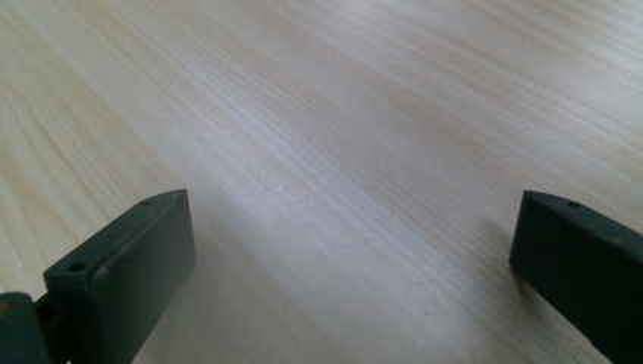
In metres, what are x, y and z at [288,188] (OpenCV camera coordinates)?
(-0.010, 0.002, 0.107)

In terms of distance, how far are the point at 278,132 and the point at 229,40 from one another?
5.3 cm

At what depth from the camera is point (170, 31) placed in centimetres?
14.0

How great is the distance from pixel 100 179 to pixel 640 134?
0.186m

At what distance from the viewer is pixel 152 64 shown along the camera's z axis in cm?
13.2

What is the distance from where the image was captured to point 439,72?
0.425 ft

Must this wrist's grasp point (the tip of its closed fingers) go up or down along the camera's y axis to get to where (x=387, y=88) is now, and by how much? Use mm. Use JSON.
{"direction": "up", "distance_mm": 42}

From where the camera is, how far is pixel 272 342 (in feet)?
0.283

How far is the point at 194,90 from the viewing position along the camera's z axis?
12.6 centimetres

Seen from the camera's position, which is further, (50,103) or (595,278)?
(50,103)

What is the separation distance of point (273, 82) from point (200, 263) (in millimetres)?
71

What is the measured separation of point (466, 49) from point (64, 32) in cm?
17.0

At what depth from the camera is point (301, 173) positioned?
0.358ft

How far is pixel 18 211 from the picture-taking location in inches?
4.05

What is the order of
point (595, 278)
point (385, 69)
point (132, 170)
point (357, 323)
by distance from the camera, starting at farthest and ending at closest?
point (385, 69), point (132, 170), point (357, 323), point (595, 278)

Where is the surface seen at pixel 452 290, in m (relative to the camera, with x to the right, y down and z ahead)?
(0.037, 0.031, 0.092)

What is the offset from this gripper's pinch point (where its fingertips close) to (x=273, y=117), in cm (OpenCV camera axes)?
(-2.6, -3.0, 0.7)

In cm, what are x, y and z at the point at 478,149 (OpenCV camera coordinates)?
(5.4, -1.1, 11.3)

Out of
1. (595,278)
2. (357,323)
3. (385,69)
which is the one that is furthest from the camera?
(385,69)

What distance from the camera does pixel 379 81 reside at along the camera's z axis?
12.8 cm

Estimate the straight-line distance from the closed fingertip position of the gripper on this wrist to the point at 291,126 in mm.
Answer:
33

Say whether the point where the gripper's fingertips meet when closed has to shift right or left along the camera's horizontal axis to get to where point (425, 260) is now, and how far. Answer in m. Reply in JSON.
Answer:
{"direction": "right", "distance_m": 0.022}

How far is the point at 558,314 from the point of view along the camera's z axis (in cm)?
8.4

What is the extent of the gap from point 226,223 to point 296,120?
1.73 inches

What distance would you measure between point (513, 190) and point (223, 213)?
9.3 cm

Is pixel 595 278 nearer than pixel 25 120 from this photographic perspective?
Yes
